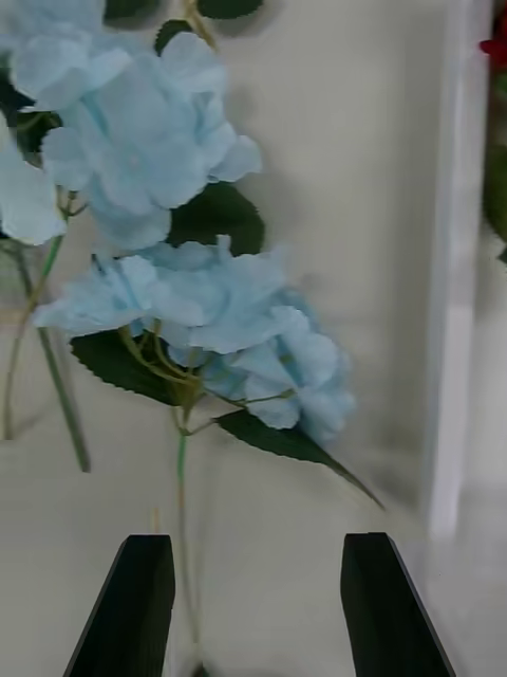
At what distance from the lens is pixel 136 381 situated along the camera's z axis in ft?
0.82

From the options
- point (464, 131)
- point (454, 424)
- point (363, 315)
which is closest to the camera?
point (464, 131)

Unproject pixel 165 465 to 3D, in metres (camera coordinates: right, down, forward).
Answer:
(-0.058, 0.089, 0.293)

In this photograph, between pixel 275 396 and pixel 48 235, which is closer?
pixel 48 235

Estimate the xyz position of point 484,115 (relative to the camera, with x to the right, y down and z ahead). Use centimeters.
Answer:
(10.4, -9.9, 18.1)

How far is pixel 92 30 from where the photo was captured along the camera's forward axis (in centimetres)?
20.2

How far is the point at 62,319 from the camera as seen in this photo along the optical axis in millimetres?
208

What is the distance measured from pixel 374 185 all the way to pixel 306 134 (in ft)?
0.16

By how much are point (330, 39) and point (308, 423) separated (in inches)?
8.30

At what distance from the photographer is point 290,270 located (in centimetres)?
25.0

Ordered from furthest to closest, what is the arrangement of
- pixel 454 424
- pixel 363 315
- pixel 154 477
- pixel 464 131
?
pixel 154 477, pixel 363 315, pixel 454 424, pixel 464 131

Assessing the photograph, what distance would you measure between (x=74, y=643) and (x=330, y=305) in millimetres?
344

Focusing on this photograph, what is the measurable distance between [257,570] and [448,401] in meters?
0.18

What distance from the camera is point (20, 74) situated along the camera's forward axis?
6.55 inches

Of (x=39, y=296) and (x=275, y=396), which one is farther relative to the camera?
(x=39, y=296)

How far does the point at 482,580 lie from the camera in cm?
24.0

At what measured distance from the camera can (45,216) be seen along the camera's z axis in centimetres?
18.1

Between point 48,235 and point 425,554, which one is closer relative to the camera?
point 48,235

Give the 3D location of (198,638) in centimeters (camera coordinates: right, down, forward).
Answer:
(-3.7, 22.0, 30.3)

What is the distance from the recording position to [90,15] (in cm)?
20.3

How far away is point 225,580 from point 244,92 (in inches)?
12.60

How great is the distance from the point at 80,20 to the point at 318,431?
23.1cm

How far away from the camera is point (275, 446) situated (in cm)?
21.4
